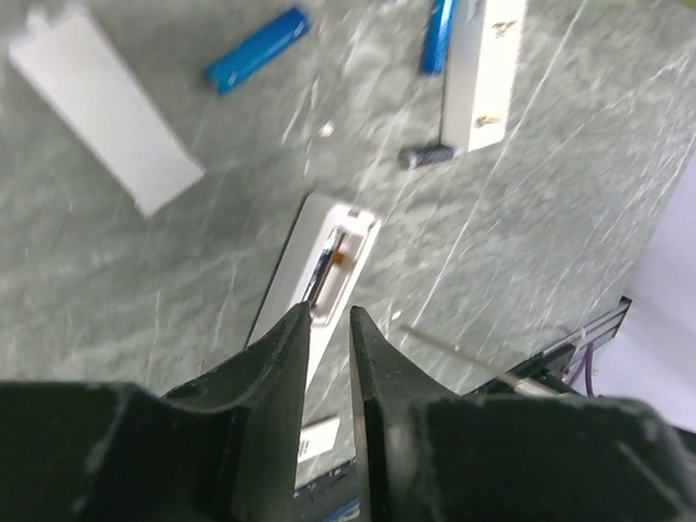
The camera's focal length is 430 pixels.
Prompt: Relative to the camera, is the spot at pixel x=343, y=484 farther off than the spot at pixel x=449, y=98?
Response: yes

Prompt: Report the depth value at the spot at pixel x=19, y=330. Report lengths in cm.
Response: Somewhere near 14.8cm.

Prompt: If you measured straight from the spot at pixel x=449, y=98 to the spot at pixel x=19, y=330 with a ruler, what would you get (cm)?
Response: I'd say 21.4cm.

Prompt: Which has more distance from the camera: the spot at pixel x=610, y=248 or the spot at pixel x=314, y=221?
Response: That's the spot at pixel x=610, y=248.

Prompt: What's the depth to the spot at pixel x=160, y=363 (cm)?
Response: I'd estimate 19.0cm.

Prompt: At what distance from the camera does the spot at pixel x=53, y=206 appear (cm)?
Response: Its depth is about 13.8cm.

